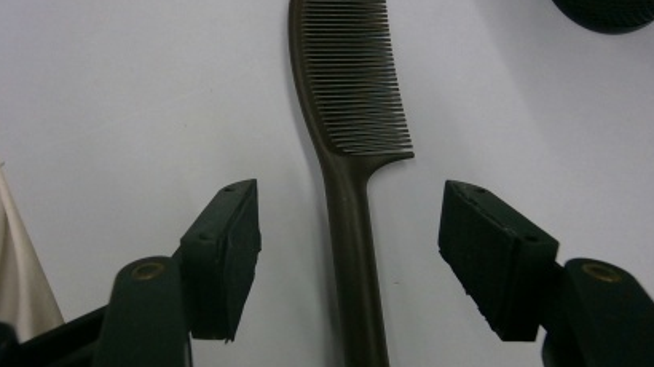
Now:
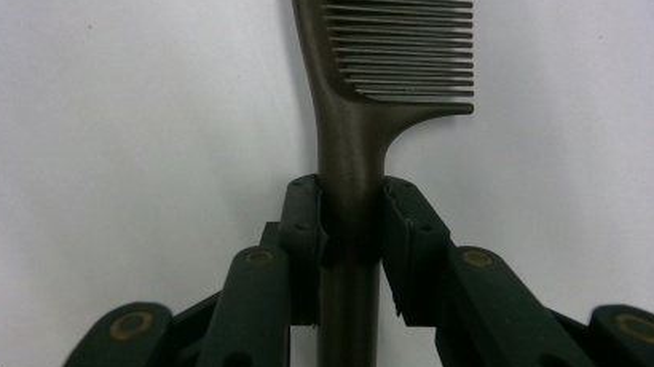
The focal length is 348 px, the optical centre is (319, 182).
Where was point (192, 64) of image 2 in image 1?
[244, 143]
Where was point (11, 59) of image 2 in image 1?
[137, 147]
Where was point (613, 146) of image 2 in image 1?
[506, 175]
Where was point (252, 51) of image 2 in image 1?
[280, 134]
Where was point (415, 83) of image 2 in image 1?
[377, 144]
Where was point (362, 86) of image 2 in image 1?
[345, 147]
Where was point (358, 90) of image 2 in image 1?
[343, 150]
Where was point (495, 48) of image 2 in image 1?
[422, 123]
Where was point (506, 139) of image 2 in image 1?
[439, 175]
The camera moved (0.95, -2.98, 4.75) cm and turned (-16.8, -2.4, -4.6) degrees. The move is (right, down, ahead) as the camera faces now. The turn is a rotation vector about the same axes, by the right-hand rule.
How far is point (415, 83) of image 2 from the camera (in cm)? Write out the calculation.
In image 1: (377, 144)
Lens distortion: small
Without the rotation = (377, 144) rotated by (16.8, 2.4, 4.6) degrees = (405, 39)
Disparity in y = 39 - 83 = -44 px
Pixels from centre = 39 - 182 = -143 px
Depth = (focal length * move down - pixels from centre * move ahead) / disparity = (348 * (-2.98) - (-143) * 4.75) / (-44) = (-1037.04 - (-679.25)) / (-44) = -357.79 / (-44) = 8.1 cm
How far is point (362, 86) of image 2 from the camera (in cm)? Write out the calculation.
In image 1: (345, 147)
Lens distortion: small
Without the rotation = (345, 147) rotated by (16.8, 2.4, 4.6) degrees = (370, 40)
Disparity in y = 40 - 86 = -46 px
Pixels from centre = 40 - 182 = -142 px
Depth = (focal length * move down - pixels from centre * move ahead) / disparity = (348 * (-2.98) - (-142) * 4.75) / (-46) = (-1037.04 - (-674.5)) / (-46) = -362.54 / (-46) = 7.9 cm
